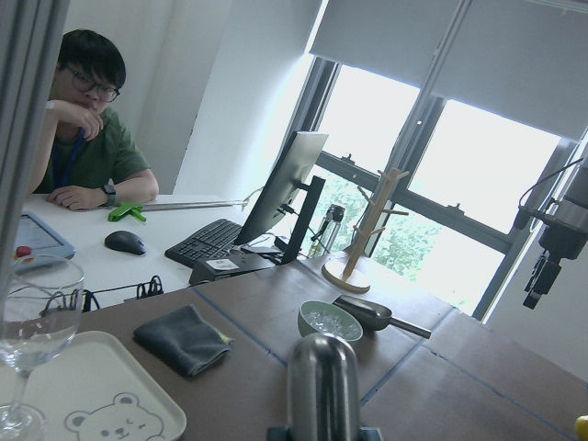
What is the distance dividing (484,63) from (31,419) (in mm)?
2715

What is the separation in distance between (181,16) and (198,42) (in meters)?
0.204

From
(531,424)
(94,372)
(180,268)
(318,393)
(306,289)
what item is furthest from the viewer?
(180,268)

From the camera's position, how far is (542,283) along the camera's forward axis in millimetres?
851

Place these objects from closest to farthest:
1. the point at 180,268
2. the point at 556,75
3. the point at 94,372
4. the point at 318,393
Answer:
the point at 318,393, the point at 94,372, the point at 180,268, the point at 556,75

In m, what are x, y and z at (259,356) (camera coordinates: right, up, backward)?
(-0.060, -0.232, -0.740)

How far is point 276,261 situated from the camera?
133.5cm

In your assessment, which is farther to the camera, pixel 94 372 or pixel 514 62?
pixel 514 62

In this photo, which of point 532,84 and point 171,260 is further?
point 532,84

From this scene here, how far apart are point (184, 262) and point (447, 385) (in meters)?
0.733

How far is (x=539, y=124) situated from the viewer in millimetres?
2368

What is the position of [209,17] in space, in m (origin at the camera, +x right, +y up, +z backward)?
(-0.463, 1.113, -2.315)

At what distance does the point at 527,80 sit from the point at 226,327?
7.745ft

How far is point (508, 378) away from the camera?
1018 mm

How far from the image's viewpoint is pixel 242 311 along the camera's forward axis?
86.1cm

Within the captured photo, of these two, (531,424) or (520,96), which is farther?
(520,96)

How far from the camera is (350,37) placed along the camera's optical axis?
2.895 metres

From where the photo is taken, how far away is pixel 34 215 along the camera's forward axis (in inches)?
42.84

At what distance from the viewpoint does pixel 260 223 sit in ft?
3.792

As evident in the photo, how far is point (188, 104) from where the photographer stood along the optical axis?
2.422 meters

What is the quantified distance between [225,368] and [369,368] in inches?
12.09

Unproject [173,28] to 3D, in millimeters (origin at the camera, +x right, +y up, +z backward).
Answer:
(-691, 1111, -2432)

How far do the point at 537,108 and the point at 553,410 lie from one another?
75.81 inches
